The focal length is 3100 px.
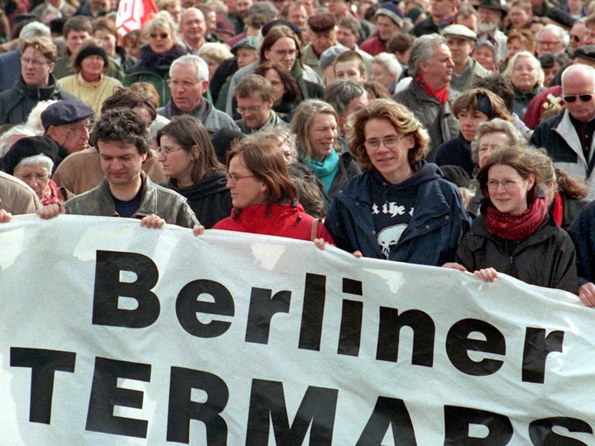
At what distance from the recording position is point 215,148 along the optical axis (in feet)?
52.5

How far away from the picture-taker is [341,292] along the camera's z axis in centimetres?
1180

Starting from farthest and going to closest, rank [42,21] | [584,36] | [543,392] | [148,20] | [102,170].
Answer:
[42,21] → [148,20] → [584,36] → [102,170] → [543,392]

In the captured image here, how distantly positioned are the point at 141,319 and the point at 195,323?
0.22 meters

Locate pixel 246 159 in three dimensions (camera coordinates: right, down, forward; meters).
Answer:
(-0.20, -0.24, 11.89)

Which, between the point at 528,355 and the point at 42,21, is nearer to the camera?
the point at 528,355

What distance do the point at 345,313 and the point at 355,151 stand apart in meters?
0.87

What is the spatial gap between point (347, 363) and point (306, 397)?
20 centimetres

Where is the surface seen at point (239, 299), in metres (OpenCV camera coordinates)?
(-0.22, 0.29, 11.88)

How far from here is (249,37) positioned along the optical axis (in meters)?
27.8

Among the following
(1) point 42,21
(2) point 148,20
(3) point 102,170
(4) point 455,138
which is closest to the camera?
(3) point 102,170

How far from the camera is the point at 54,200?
1387cm

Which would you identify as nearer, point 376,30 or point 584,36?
point 584,36

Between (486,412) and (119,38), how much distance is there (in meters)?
19.8

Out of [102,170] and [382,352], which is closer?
[382,352]

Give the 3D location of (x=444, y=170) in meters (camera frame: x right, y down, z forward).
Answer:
(0.75, -0.27, 15.84)

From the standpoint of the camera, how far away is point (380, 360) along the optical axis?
11.7 m

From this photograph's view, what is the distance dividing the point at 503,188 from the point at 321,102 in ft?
16.3

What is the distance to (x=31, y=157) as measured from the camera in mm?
14995

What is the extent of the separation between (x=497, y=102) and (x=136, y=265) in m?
5.31

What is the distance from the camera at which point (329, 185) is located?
16079 mm

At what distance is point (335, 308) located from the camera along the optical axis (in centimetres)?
1180

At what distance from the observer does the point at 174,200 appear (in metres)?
12.5
